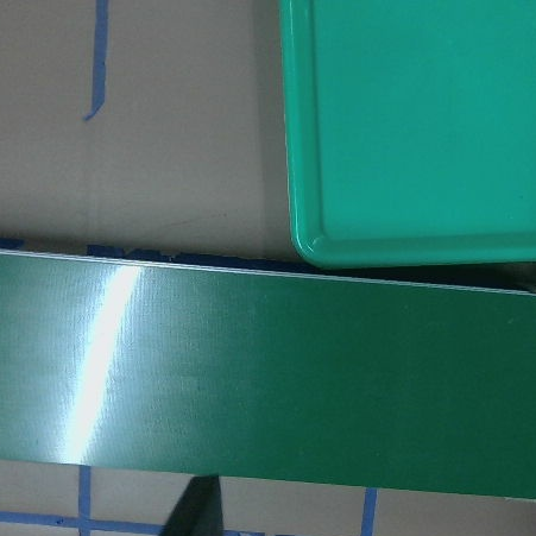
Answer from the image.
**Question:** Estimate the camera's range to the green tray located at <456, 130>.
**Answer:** 17.0 in.

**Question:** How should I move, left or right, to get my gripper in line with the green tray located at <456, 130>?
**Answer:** Easy: right.

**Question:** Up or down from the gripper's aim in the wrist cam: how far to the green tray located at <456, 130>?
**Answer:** Offset is 5.8 in up.

